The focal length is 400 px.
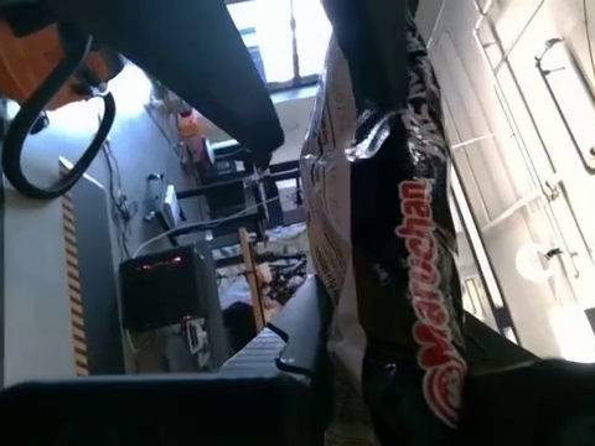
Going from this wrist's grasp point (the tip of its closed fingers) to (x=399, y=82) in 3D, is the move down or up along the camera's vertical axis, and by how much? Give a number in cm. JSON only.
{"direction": "up", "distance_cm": 4.7}

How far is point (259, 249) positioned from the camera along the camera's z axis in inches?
149.20

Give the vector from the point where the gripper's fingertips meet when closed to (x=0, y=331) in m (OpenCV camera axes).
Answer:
(-1.206, 0.417, 1.569)

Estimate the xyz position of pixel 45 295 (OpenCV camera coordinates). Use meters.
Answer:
(-1.216, 0.351, 2.010)

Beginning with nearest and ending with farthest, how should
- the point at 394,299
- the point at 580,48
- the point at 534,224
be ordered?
the point at 394,299, the point at 580,48, the point at 534,224

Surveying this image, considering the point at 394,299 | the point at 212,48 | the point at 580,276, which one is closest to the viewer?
the point at 394,299

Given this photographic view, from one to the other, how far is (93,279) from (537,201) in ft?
10.851

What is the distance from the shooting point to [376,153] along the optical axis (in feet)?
0.248

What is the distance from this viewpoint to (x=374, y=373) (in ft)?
0.220

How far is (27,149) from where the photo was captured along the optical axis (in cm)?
211.0

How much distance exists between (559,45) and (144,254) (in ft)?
11.211

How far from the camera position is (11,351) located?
5.613 feet

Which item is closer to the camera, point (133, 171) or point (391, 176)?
point (391, 176)

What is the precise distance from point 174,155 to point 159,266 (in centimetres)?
246.3

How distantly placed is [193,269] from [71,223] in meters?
0.868

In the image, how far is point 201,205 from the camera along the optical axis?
4.419 meters

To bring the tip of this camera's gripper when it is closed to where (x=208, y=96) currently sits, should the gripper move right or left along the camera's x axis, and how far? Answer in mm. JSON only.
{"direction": "left", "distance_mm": 41}

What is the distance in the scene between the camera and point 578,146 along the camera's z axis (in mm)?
2708

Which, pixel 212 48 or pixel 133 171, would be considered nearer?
pixel 212 48

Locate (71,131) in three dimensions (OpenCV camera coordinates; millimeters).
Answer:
(-1409, -569, 2592)

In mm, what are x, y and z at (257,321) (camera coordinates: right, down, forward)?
(-315, 785, 3223)

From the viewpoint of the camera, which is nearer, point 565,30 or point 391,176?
point 391,176

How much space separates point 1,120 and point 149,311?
1.463 metres

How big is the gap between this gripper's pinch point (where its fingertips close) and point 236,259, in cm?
372.2

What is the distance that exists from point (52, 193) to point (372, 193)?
8.174 ft

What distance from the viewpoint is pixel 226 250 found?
145.60 inches

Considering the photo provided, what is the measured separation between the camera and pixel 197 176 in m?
4.816
